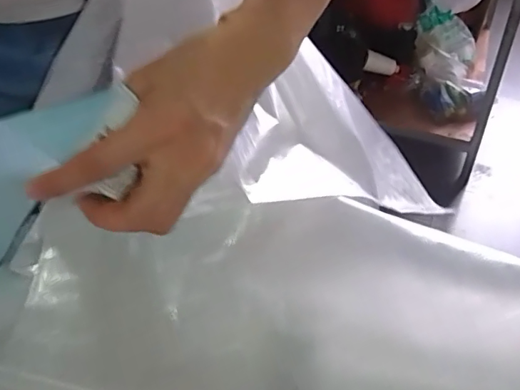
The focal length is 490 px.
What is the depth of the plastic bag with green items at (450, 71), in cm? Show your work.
Opposite edges: (450, 11), (450, 122)
Physical span ~ 35.3 cm
Apparent span = 122 - 11 = 111 px
Depth = focal length * physical span / apparent span = 490 * 35.3 / 111 = 155.8 cm
